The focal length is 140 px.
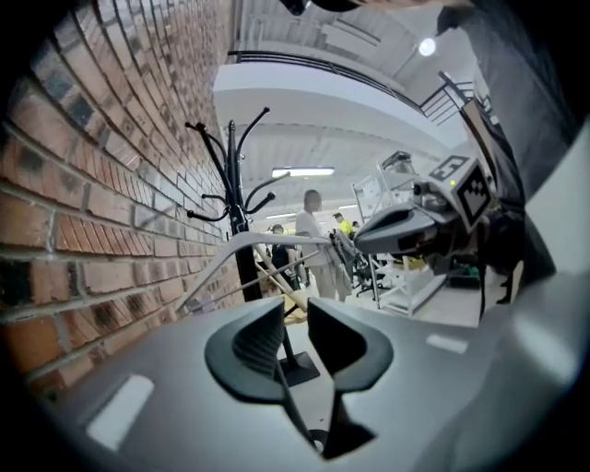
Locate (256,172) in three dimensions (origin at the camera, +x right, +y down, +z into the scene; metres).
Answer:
(-0.813, -1.247, 2.702)

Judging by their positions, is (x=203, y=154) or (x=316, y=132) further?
(x=316, y=132)

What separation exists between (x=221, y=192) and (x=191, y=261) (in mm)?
816

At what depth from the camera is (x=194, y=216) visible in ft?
1.035

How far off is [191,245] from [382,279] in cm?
291.0

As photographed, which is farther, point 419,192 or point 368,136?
point 368,136

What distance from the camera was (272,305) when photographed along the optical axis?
9.5cm

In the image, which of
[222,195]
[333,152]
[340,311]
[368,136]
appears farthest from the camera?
[333,152]

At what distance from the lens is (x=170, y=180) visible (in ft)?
1.137

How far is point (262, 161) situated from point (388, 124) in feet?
7.153

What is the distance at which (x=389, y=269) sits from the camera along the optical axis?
1837 millimetres

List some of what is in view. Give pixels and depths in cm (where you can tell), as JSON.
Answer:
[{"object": "hanger", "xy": [243, 240]}, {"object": "rack", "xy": [237, 199], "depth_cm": 37.6}]

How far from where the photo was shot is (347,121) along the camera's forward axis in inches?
58.90

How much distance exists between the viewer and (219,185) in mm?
1029

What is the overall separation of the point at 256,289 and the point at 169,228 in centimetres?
32.1

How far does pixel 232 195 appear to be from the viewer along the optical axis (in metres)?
0.372

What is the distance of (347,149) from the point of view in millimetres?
2356

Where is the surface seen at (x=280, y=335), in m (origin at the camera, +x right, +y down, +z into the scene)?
(-0.013, 0.084, 0.099)
